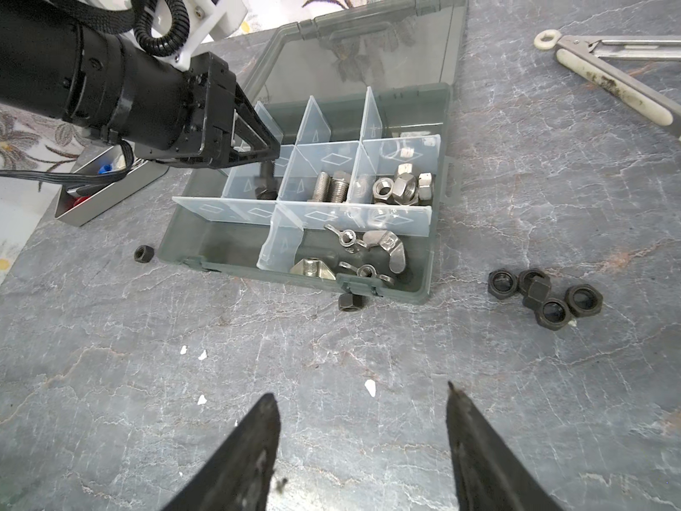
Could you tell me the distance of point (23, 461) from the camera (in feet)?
1.24

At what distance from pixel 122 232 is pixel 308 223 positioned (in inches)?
13.10

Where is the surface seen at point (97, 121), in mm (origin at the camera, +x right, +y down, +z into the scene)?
(-147, -77, 185)

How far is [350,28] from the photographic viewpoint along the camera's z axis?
1.383 ft

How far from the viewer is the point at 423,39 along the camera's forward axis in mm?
358

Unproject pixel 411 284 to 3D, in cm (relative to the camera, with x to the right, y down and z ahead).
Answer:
(6.6, 2.4, 25.9)

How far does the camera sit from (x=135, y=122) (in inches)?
7.71

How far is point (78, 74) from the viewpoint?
0.17 meters

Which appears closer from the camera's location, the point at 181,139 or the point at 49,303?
the point at 181,139

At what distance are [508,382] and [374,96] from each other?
27.2 centimetres

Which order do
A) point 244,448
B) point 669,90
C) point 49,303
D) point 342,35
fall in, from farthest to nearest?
point 49,303 → point 342,35 → point 669,90 → point 244,448

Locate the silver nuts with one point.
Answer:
(402, 188)

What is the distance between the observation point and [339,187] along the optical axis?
1.007 feet

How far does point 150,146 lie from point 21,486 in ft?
1.35

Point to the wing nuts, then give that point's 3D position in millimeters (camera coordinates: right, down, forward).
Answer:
[348,239], at (10, -15, 293)

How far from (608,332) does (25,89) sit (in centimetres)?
37.9

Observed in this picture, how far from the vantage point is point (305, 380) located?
27.3 centimetres

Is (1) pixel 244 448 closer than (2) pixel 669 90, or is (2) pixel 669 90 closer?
(1) pixel 244 448

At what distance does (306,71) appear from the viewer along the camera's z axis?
0.42 metres

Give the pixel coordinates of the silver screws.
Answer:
(339,192)
